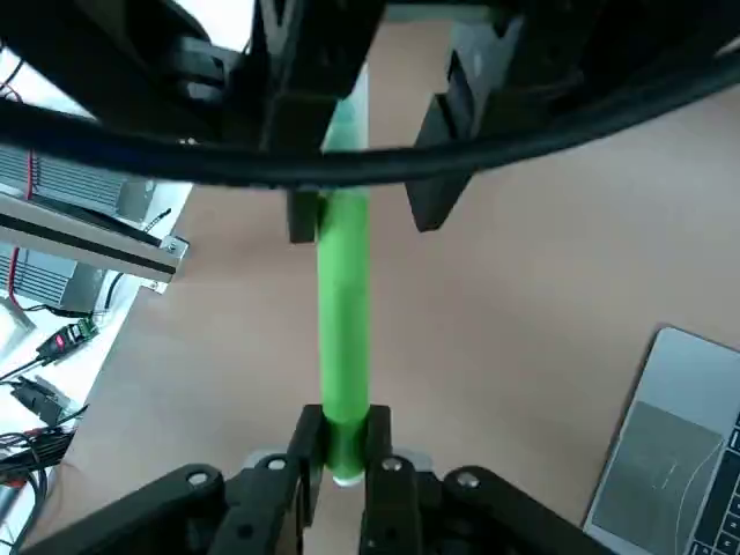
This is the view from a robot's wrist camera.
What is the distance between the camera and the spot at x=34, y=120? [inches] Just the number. 2.4
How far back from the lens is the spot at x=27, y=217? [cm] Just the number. 39.5
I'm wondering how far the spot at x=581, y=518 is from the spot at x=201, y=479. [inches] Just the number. 19.2
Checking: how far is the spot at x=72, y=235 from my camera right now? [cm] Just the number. 44.0
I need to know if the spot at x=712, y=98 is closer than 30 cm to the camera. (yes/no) no
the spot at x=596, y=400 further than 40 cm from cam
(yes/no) yes
